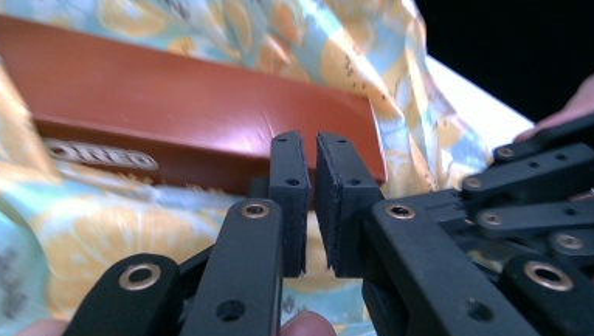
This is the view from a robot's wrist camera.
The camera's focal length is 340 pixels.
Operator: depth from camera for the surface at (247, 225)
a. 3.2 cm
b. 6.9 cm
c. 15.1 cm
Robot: b
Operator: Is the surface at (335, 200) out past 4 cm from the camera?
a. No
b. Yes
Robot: b
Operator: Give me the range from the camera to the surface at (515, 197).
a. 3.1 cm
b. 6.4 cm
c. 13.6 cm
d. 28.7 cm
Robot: c
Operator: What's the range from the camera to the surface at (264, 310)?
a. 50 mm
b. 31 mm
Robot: a
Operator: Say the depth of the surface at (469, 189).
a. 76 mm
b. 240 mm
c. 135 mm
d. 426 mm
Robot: c
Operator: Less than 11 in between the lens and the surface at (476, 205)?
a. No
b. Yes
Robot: b
